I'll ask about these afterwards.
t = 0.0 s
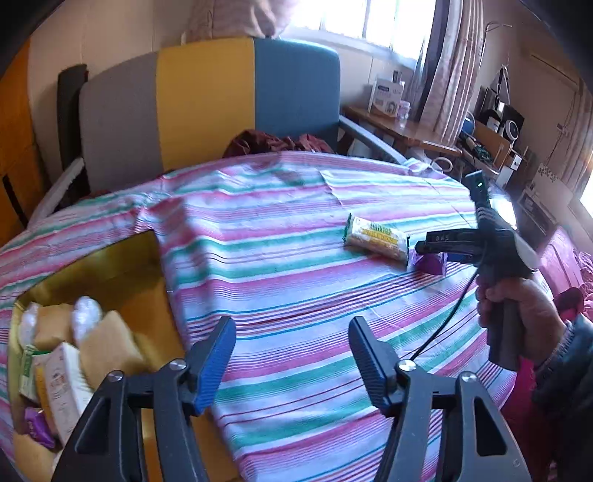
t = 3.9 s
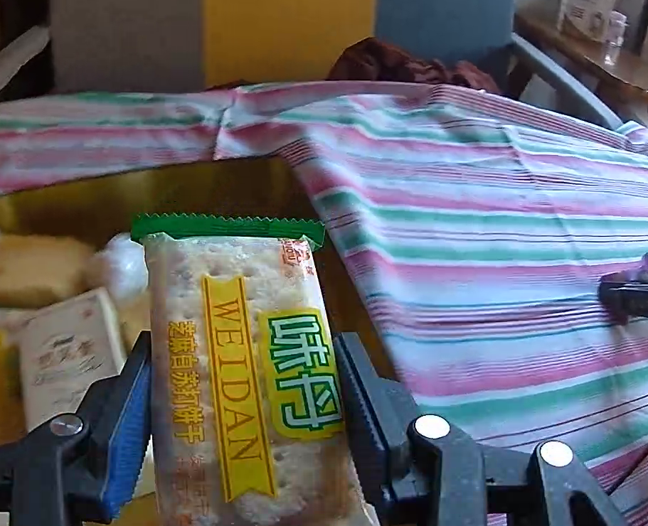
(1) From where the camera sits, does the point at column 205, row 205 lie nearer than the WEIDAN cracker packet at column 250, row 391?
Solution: nope
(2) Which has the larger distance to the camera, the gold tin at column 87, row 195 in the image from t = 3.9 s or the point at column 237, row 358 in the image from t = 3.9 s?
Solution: the gold tin at column 87, row 195 in the image from t = 3.9 s
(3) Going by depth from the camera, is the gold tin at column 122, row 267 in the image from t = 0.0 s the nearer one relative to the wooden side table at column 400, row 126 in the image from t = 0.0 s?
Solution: yep
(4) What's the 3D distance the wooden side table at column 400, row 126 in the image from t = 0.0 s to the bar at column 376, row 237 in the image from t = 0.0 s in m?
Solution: 0.947 m
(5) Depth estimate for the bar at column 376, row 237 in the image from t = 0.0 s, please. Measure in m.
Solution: 0.313 m
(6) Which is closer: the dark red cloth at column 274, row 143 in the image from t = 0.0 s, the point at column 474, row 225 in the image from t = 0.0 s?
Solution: the point at column 474, row 225 in the image from t = 0.0 s
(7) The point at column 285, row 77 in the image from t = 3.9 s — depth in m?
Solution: 0.914 m
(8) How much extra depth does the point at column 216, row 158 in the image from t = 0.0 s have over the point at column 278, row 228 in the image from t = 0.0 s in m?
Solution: 0.480 m
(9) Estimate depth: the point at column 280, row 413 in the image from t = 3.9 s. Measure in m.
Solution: 0.096 m
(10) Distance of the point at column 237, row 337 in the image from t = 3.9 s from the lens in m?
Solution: 0.105 m
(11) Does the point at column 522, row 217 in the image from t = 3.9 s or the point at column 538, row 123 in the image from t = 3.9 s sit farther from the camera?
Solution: the point at column 538, row 123 in the image from t = 3.9 s
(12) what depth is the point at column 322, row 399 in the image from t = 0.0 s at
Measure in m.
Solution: 0.179 m
